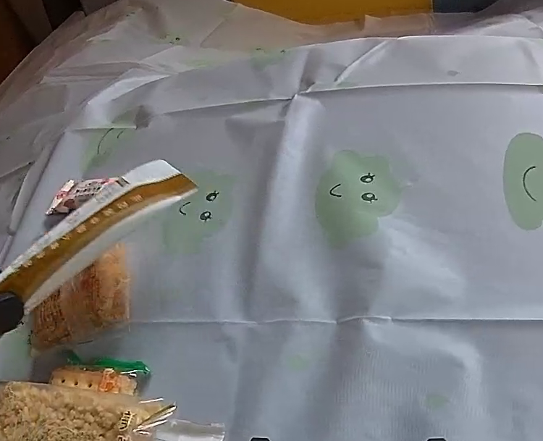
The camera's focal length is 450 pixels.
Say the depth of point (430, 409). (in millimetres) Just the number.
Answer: 150
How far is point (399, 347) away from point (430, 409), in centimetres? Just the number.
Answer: 2.9
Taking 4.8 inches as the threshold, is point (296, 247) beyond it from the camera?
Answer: yes
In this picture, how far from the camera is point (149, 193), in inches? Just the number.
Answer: 7.6
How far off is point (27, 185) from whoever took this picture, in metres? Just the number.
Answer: 0.348
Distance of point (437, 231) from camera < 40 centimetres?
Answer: yes
